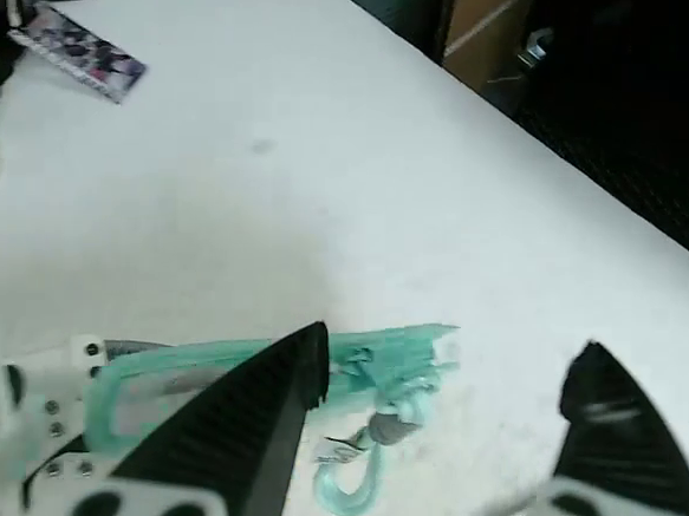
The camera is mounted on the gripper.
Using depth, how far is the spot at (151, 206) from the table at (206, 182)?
4.8 centimeters
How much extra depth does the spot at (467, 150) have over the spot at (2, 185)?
7.2 centimeters
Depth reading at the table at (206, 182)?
45.9 centimeters
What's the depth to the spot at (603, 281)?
45.1 centimeters
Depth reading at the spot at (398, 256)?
44.4 centimeters
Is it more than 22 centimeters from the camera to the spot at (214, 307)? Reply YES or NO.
YES
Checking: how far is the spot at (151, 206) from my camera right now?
44.2 centimeters
